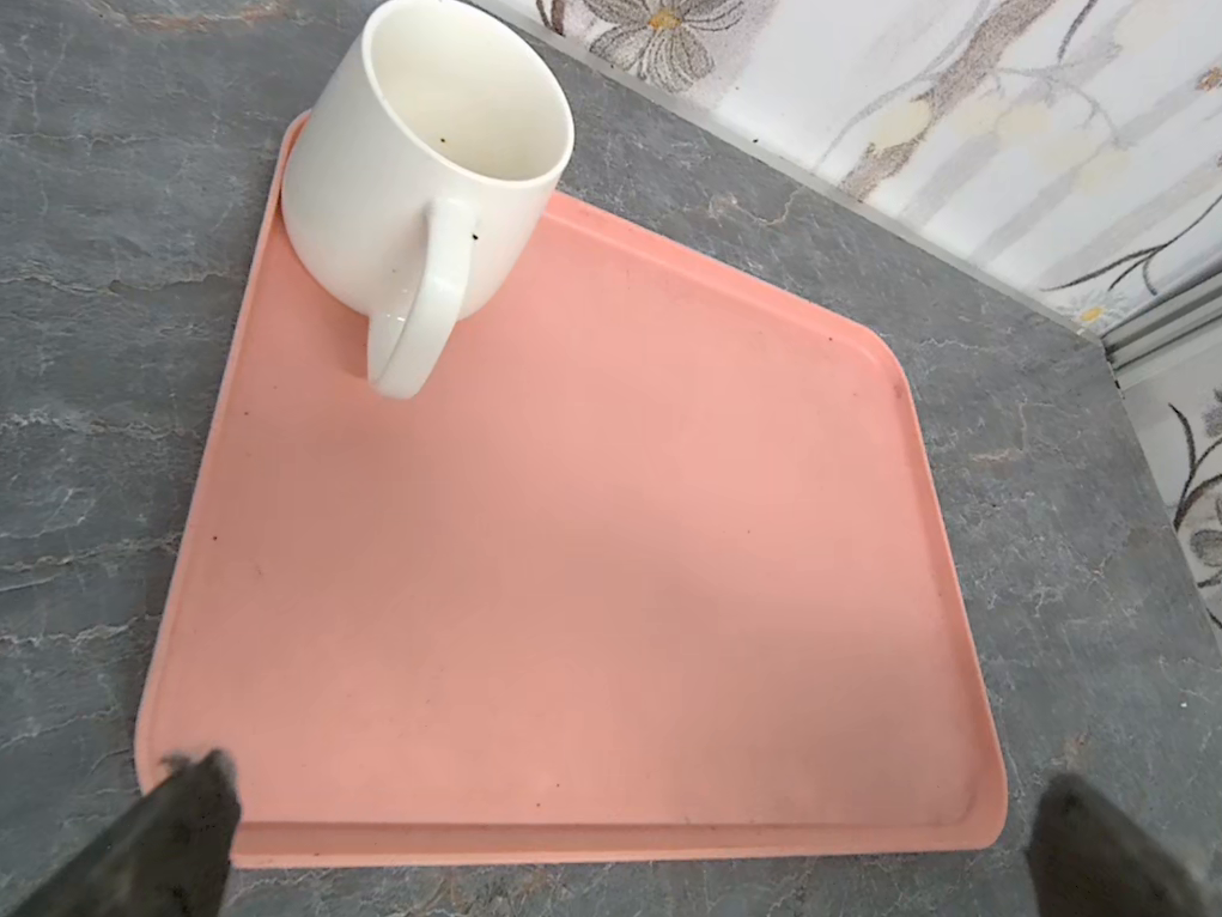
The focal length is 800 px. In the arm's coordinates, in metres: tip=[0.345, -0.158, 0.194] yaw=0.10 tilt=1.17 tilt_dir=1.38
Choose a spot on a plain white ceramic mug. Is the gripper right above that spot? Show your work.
Plain white ceramic mug: at (407, 219)
Spot straight below the gripper: (237, 898)
Offset right in the image ≈ -0.008 m, ignoring height (the point only appears right of the landing spot because of the viewpoint)
Offset up in the image ≈ 0.178 m
Image right, in the arm's axes = (cos(yaw), sin(yaw)) = (cos(0.10), sin(0.10)) = (0.995, 0.100)
Image up, in the arm's axes = (-sin(yaw), cos(yaw)) = (-0.100, 0.995)
Move = offset right · image right + offset up · image up = -0.008 · (0.995, 0.100) + 0.178 · (-0.100, 0.995) = (-0.026, 0.176) m
Target = tip + move = (0.345, -0.158) + (-0.026, 0.176) = (0.319, 0.018) m
Length of the move = √((-0.026)² + 0.176²) = 0.178 m
Lined up (within 0.02 m)? 0.178 ≥ 0.02, so no
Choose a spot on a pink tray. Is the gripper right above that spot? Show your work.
Pink tray: at (567, 608)
Spot straight below the gripper: (237, 898)
Offset right in the image ≈ 0.097 m
Offset up in the image ≈ 0.091 m
Image right, in the arm's axes = (cos(yaw), sin(yaw)) = (cos(0.10), sin(0.10)) = (0.995, 0.100)
Image up, in the arm's axes = (-sin(yaw), cos(yaw)) = (-0.100, 0.995)
Move = offset right · image right + offset up · image up = 0.097 · (0.995, 0.100) + 0.091 · (-0.100, 0.995) = (0.087, 0.100) m
Target = tip + move = (0.345, -0.158) + (0.087, 0.100) = (0.432, -0.058) m
Length of the move = √(0.087² + 0.100²) = 0.133 m
Lined up (within 0.02 m)? 0.133 ≥ 0.02, so no
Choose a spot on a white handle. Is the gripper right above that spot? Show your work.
White handle: at (407, 339)
Spot straight below the gripper: (237, 898)
Offset right in the image ≈ 0.003 m
Offset up in the image ≈ 0.143 m
Image right, in the arm's axes = (cos(yaw), sin(yaw)) = (cos(0.10), sin(0.10)) = (0.995, 0.100)
Image up, in the arm's axes = (-sin(yaw), cos(yaw)) = (-0.100, 0.995)
Move = offset right · image right + offset up · image up = 0.003 · (0.995, 0.100) + 0.143 · (-0.100, 0.995) = (-0.011, 0.143) m
Target = tip + move = (0.345, -0.158) + (-0.011, 0.143) = (0.334, -0.015) m
Length of the move = √((-0.011)² + 0.143²) = 0.143 m
Lined up (within 0.02 m)? 0.143 ≥ 0.02, so no
